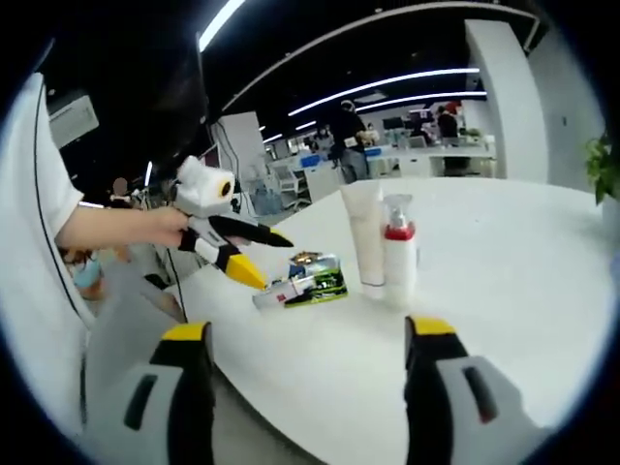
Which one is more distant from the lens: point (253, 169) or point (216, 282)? Point (253, 169) lies farther out.
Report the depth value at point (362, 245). Close to 28 cm.
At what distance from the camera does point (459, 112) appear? Close to 373 cm.
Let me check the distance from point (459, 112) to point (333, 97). My estimate is 362 cm.
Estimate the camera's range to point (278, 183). I'd say 371 cm.
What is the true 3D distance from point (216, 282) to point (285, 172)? Looks like 326 cm.
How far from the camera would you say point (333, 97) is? Depth: 440 cm.
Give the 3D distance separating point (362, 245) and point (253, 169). I'd say 434 cm.
